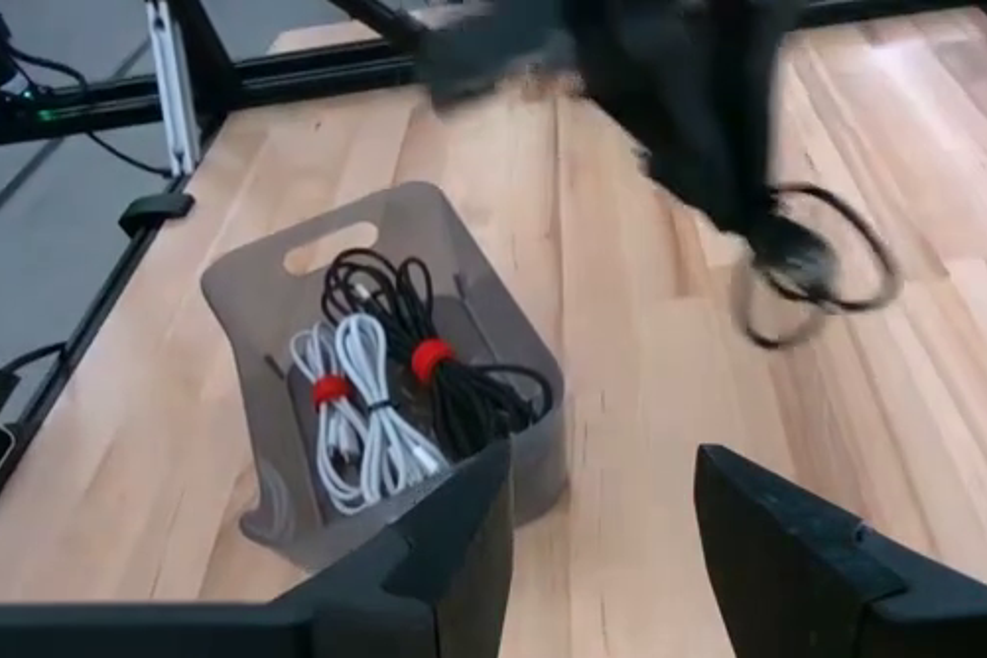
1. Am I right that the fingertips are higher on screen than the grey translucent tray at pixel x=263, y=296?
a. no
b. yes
a. no
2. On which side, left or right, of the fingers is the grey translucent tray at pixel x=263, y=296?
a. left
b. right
a. left
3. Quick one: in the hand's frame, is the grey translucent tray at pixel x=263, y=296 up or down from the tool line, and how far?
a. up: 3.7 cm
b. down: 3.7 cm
b. down: 3.7 cm
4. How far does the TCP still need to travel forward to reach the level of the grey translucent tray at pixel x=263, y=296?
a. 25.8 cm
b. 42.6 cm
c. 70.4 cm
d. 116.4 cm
a. 25.8 cm
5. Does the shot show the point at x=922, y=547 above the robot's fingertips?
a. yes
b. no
b. no
